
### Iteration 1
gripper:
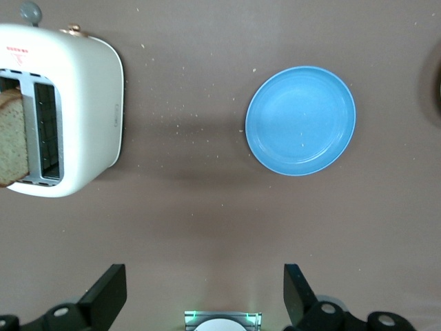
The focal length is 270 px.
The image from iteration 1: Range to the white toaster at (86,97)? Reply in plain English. The range from the camera to the white toaster at (86,97) is 348 mm.

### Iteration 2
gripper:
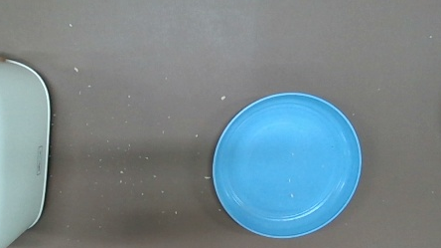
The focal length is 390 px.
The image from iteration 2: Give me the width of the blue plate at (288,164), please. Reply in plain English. Measured across, the blue plate at (288,164) comes to 199 mm.
